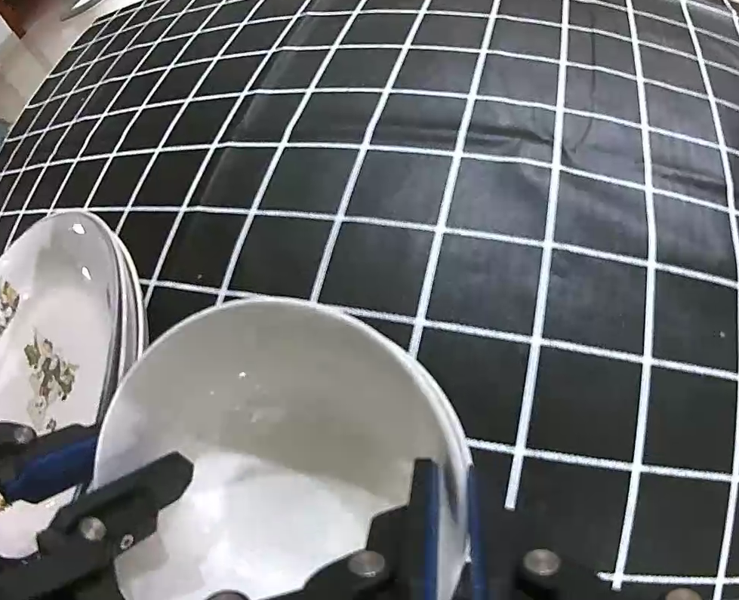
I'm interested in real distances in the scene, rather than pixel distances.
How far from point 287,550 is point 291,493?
0.066 feet

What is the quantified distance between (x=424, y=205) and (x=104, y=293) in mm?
166

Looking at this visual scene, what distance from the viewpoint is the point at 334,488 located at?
14.5 cm

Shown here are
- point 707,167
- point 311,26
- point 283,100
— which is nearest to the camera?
point 707,167

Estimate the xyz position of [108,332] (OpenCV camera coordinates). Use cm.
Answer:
(-13.0, 1.2, 20.2)

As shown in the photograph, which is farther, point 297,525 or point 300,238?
point 300,238

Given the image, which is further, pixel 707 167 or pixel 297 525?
pixel 707 167

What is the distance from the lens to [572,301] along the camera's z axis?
0.618 ft

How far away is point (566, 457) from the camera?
164 mm

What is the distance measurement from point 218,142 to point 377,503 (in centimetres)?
23.6

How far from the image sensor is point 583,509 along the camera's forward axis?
0.15 m

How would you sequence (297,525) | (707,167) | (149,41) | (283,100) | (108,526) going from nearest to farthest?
1. (108,526)
2. (297,525)
3. (707,167)
4. (283,100)
5. (149,41)

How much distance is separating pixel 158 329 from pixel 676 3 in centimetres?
44.7

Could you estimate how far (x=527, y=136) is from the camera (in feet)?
0.75

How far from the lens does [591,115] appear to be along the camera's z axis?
227 mm

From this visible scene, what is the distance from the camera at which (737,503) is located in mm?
137

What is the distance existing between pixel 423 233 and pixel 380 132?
0.07 meters

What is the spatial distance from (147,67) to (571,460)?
0.43m

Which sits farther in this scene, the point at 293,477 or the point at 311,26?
the point at 311,26

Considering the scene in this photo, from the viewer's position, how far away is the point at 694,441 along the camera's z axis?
15.3cm

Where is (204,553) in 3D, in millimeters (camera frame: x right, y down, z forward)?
(-58, 81, 130)

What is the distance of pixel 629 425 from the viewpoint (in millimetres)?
163

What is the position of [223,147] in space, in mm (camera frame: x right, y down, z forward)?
(-94, -96, 270)
